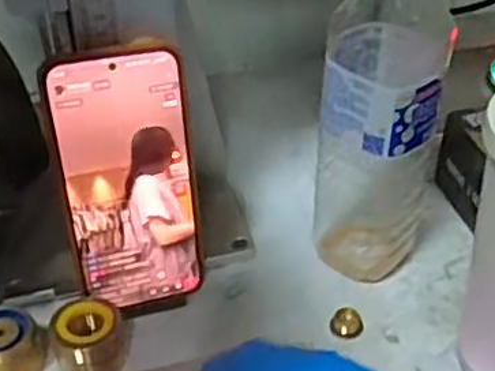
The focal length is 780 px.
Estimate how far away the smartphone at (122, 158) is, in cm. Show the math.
Edge pixels: (103, 48), (148, 305)
Physical span parallel to the image plane ~ 15.2 cm
Span in the image = sqrt((148 - 103)**2 + (305 - 48)**2) = 261 px
Depth = focal length * physical span / span in the image = 780 * 15.2 / 261 = 45.4 cm
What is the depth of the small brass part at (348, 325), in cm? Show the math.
Edge pixels: (329, 324), (363, 324)
Physical span parallel to the image plane ~ 2.2 cm
Span in the image = 363 - 329 = 34 px
Depth = focal length * physical span / span in the image = 780 * 2.2 / 34 = 50.5 cm
